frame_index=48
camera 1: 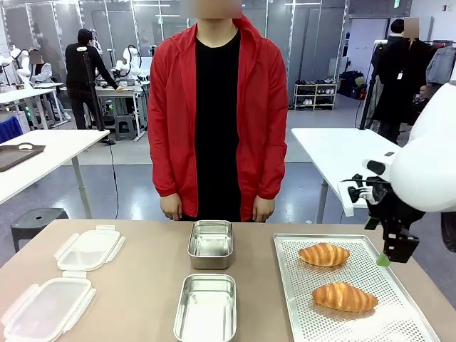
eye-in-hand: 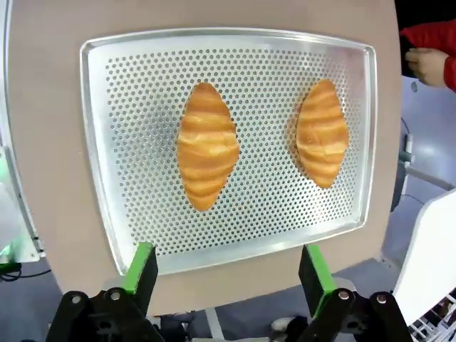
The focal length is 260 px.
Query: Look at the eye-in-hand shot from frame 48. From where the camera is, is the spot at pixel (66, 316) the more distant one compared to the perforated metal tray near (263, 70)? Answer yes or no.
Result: no
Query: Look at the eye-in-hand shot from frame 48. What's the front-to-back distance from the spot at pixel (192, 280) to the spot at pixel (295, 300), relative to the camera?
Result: approx. 1383 mm
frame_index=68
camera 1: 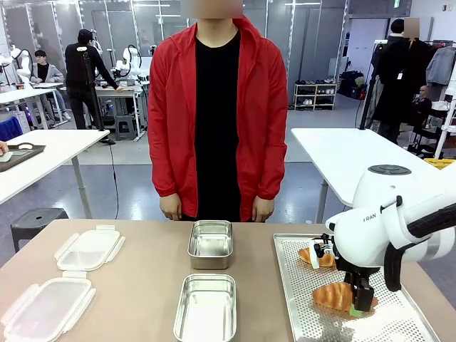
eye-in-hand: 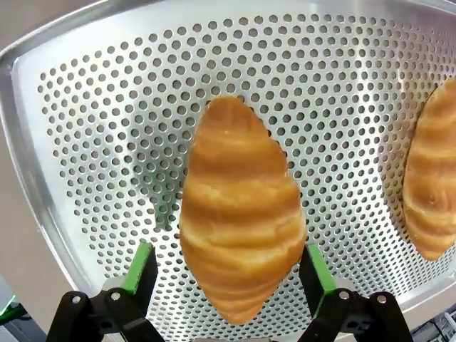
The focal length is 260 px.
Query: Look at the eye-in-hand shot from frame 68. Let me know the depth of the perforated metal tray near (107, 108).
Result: approx. 129 mm
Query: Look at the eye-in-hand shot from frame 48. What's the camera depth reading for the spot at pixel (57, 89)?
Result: approx. 243 mm
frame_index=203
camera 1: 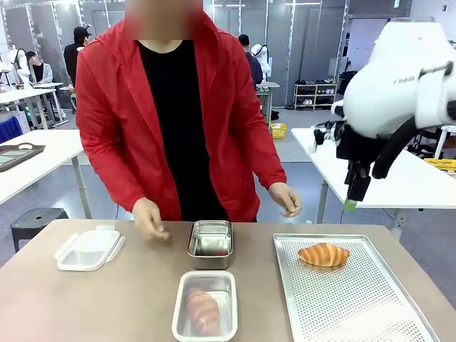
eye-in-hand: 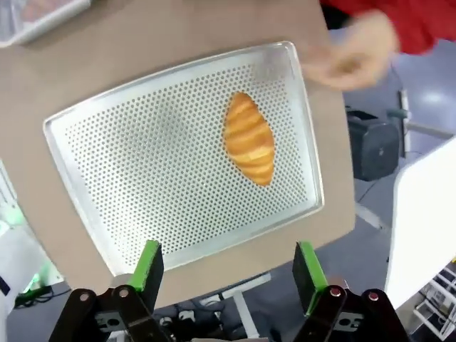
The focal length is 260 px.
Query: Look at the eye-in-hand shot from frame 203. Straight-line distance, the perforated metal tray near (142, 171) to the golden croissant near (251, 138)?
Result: approx. 170 mm
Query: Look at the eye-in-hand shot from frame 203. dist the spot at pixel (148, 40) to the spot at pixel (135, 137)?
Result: approx. 146 mm
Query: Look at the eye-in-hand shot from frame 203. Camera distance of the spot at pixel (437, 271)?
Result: approx. 761 mm
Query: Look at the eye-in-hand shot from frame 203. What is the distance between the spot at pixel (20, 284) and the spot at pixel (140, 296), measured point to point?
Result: approx. 573 mm
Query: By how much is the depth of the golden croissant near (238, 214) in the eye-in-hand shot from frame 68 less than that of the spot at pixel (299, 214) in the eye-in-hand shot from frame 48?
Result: 263 mm
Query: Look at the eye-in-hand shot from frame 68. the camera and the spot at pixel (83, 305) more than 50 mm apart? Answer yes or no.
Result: yes
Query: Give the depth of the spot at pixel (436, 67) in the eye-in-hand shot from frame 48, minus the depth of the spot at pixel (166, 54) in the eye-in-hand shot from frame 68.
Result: 280 mm
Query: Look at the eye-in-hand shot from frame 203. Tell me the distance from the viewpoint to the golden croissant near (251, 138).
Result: approx. 356 mm
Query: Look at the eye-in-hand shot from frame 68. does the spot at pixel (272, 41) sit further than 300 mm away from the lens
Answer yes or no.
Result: no
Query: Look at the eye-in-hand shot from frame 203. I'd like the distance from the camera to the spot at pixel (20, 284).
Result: approx. 410 mm
